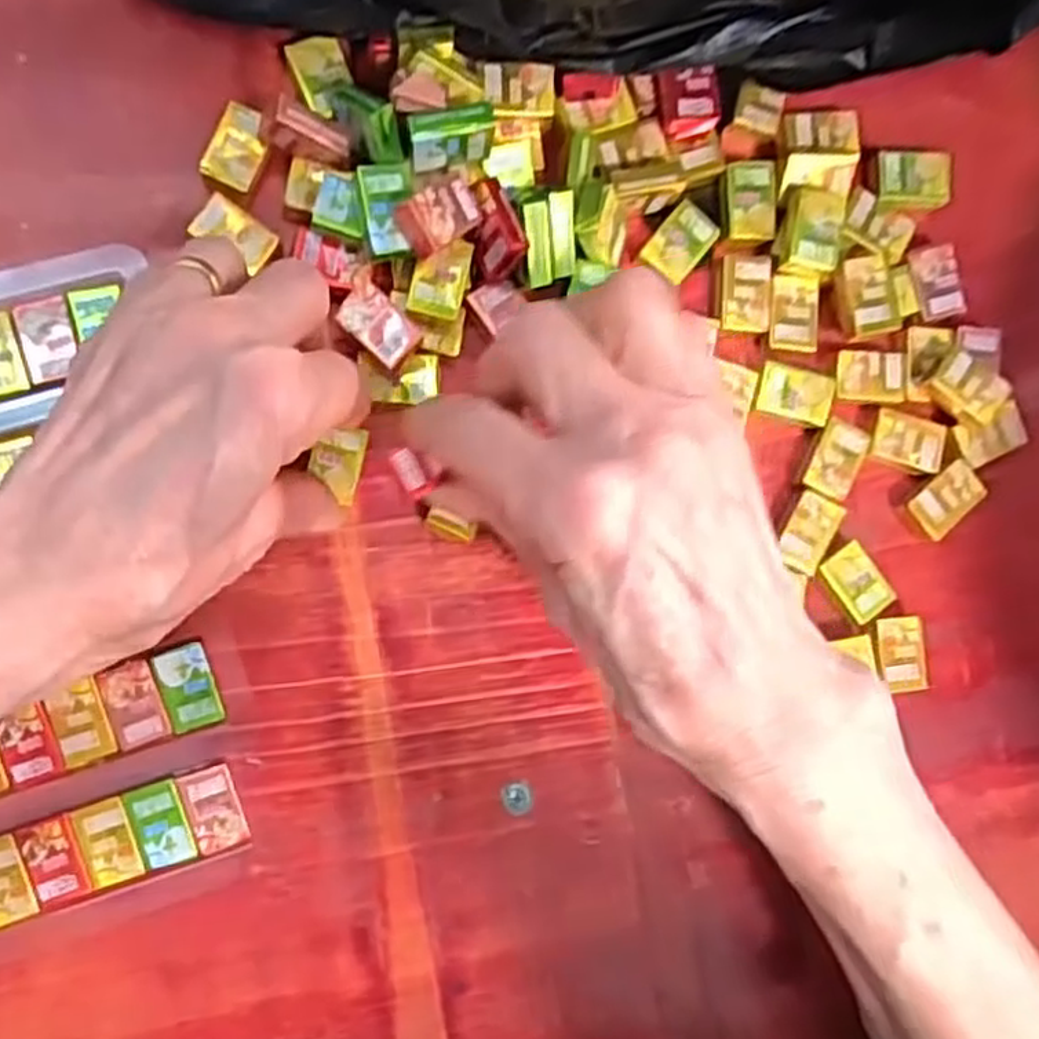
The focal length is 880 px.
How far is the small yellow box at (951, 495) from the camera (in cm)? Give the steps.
Endpoints: (918, 527), (975, 471)
Actual size ≈ 2.7 cm
Apparent size = sqrt((975 - 918)^2 + (527 - 471)^2) = 80 px
Distance = focal length * actual size / apparent size = 880 * 2.7 / 80 = 29.7 cm
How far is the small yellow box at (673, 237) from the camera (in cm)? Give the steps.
Endpoints: (705, 213), (656, 272)
Actual size ≈ 2.5 cm
Apparent size = sqrt((705 - 656)^2 + (272 - 213)^2) = 77 px
Distance = focal length * actual size / apparent size = 880 * 2.5 / 77 = 28.6 cm
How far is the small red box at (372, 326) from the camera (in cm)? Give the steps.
Endpoints: (347, 295), (410, 353)
Actual size ≈ 2.6 cm
Apparent size = sqrt((410 - 347)^2 + (353 - 295)^2) = 86 px
Distance = focal length * actual size / apparent size = 880 * 2.6 / 86 = 26.6 cm
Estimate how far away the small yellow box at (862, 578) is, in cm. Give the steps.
Endpoints: (833, 552), (881, 615)
Actual size ≈ 2.7 cm
Apparent size = sqrt((881 - 833)^2 + (615 - 552)^2) = 79 px
Distance = focal length * actual size / apparent size = 880 * 2.7 / 79 = 30.1 cm
